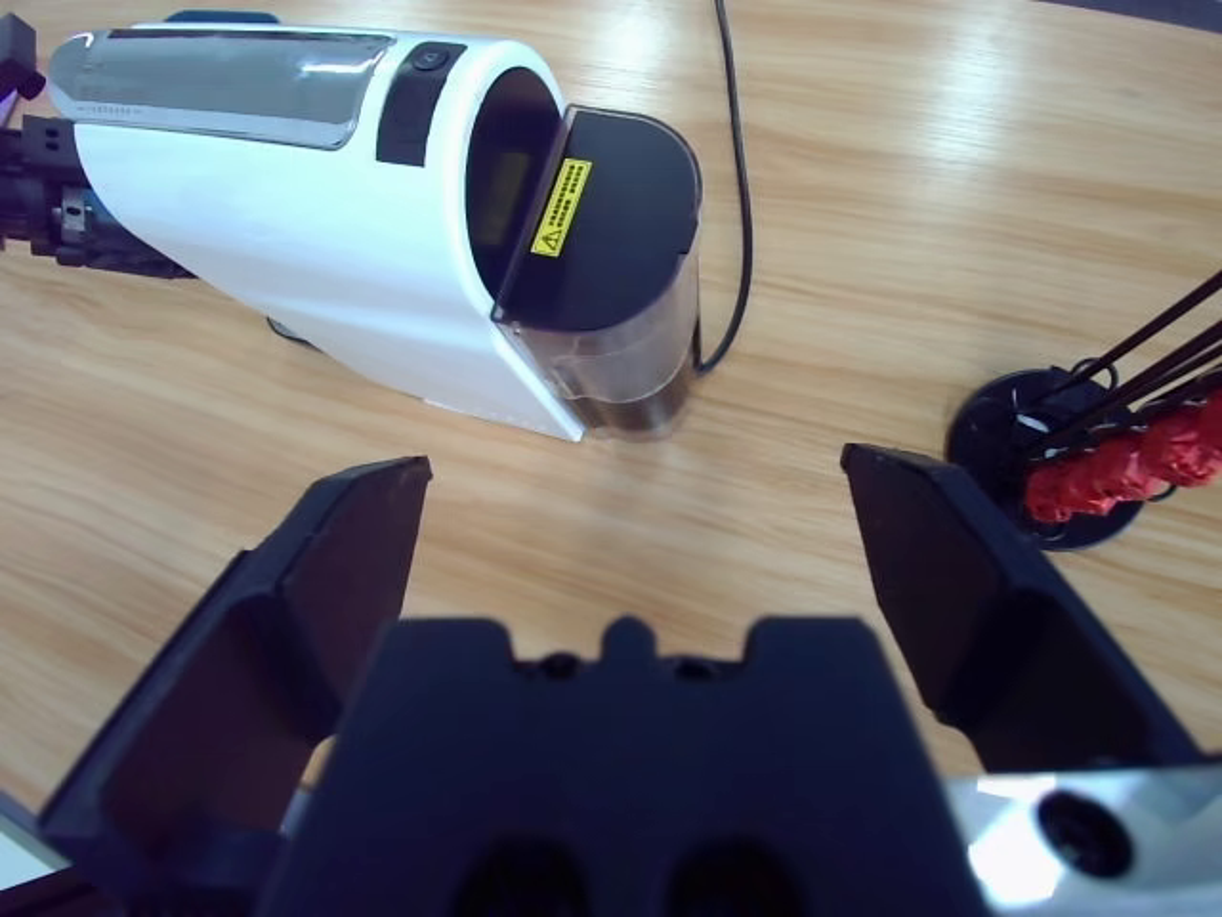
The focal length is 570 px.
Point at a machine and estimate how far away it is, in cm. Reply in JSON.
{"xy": [287, 174], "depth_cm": 20.5}
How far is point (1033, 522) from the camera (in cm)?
32.1
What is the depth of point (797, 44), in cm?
43.1
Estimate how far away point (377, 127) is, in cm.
19.1
